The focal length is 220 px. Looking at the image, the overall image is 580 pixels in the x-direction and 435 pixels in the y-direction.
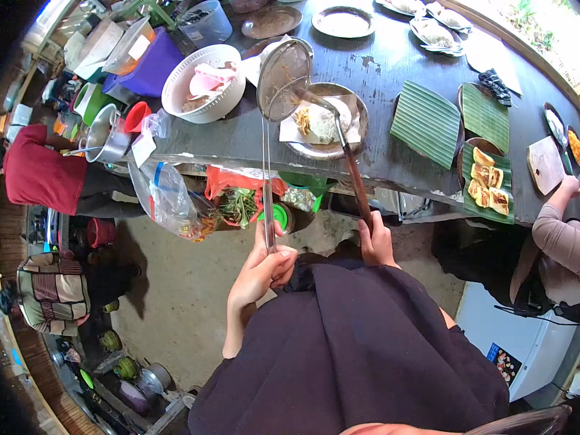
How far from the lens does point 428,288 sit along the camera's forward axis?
4.041ft

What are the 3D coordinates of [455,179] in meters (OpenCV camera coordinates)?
(0.376, -0.092, 0.401)

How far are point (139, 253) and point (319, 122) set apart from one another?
189.1 centimetres

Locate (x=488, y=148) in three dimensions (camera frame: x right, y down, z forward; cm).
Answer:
(47.7, -17.9, 35.9)

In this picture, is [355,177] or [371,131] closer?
[355,177]

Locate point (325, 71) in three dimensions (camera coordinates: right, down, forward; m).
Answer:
(0.082, -0.370, 0.467)

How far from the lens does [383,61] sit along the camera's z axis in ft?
1.453

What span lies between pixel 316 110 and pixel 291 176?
42.0 centimetres

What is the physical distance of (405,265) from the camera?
4.363 ft

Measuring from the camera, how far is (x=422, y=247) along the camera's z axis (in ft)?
4.079

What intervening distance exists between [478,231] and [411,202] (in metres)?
0.553

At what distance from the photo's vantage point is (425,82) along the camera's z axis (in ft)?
1.350

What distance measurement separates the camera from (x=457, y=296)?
116.9 cm

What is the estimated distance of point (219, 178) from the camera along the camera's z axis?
0.941 meters

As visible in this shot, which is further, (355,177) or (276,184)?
(276,184)

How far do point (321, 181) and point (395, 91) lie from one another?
0.432 meters

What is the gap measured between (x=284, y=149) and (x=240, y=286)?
12.38 inches

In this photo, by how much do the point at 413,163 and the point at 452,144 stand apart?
10.9 cm

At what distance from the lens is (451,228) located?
3.444ft

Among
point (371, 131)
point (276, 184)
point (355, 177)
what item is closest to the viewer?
point (355, 177)

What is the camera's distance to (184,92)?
0.469 m

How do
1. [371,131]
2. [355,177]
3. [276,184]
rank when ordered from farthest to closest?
[276,184] → [371,131] → [355,177]
